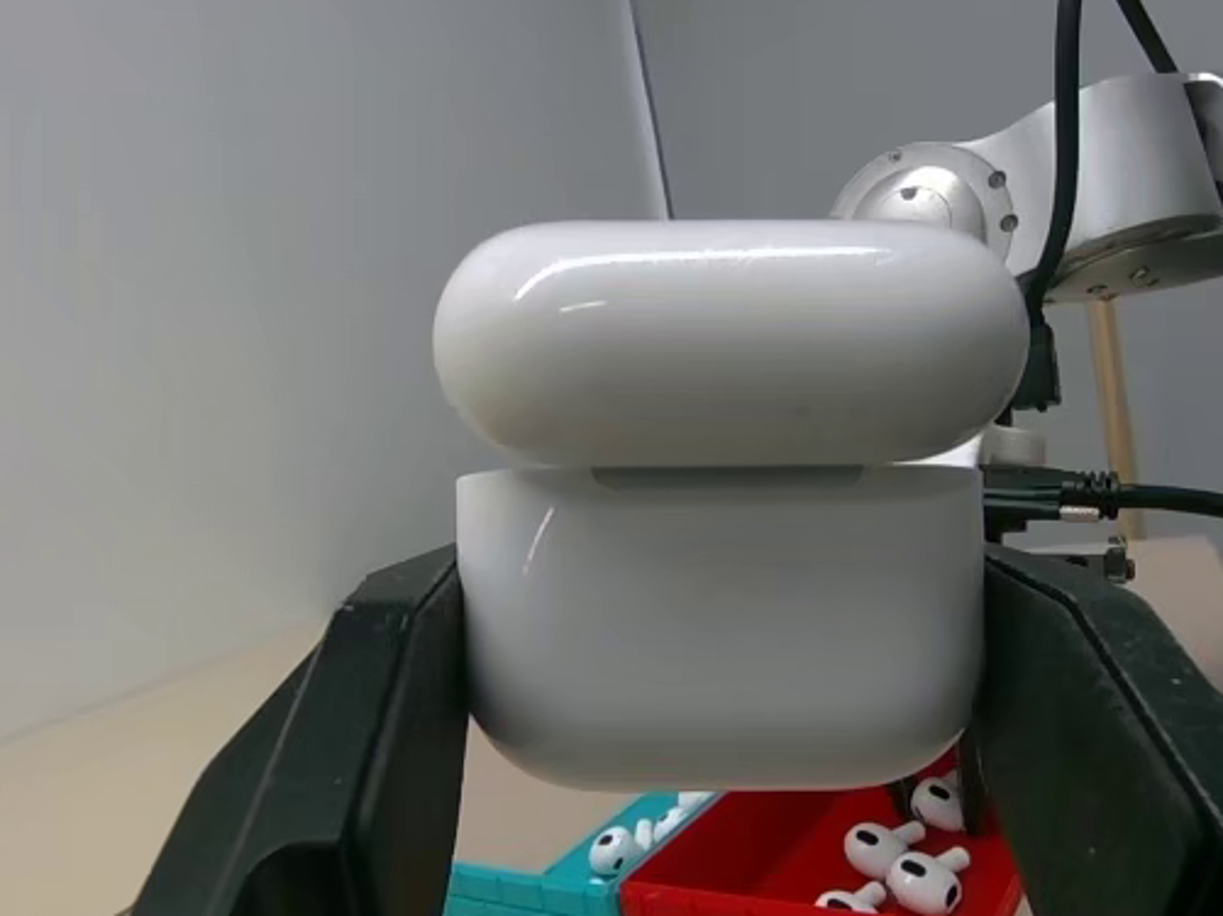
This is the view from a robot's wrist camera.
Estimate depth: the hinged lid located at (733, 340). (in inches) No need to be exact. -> The camera sees the hinged lid located at (733, 340) at a depth of 3 inches.
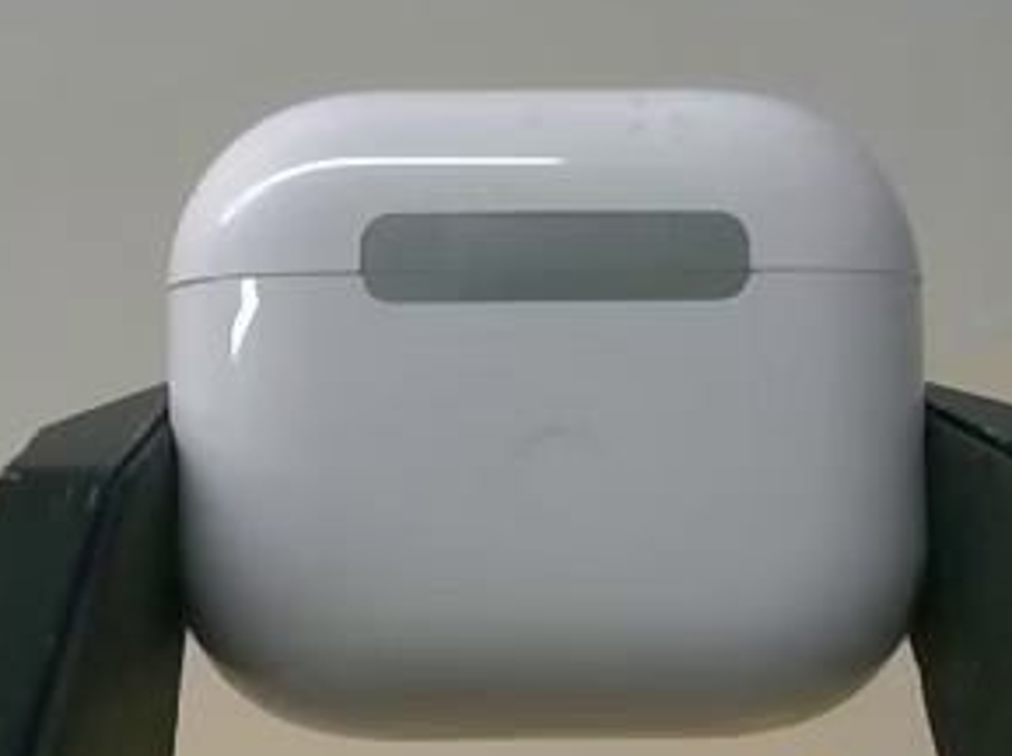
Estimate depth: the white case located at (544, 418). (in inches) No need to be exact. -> The camera sees the white case located at (544, 418) at a depth of 3 inches.
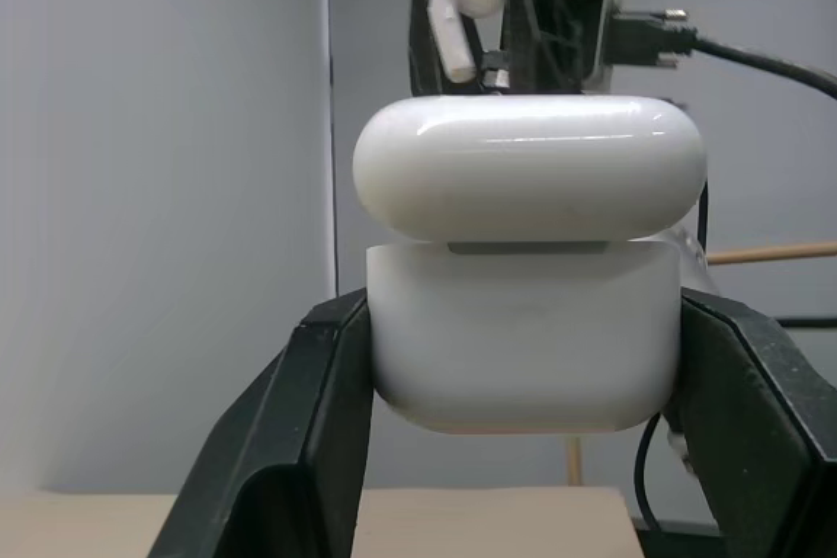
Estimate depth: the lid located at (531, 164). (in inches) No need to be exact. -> The camera sees the lid located at (531, 164) at a depth of 3 inches.
